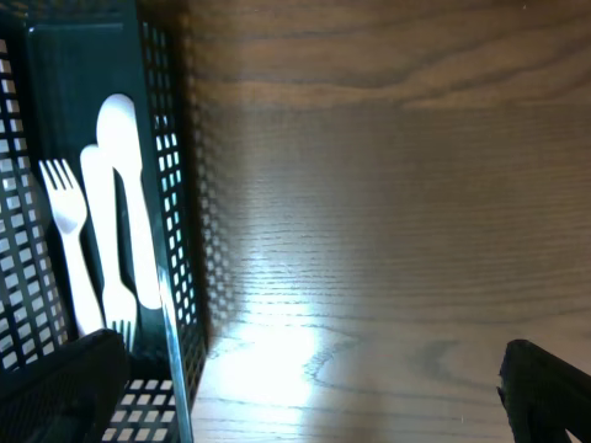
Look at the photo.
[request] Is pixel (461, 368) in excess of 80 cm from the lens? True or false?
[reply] false
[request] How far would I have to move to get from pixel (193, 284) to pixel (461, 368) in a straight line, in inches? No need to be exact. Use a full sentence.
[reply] Measured point to point, pixel (193, 284) and pixel (461, 368) are 9 in apart.
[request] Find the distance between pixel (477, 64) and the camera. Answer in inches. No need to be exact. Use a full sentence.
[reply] From where the picture was taken, pixel (477, 64) is about 10 in away.
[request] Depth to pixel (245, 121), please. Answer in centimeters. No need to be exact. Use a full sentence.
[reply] The range from the camera to pixel (245, 121) is 28 cm.
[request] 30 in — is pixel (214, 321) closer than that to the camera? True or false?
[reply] true
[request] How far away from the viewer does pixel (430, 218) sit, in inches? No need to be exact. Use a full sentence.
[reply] Pixel (430, 218) is at a depth of 11 in.
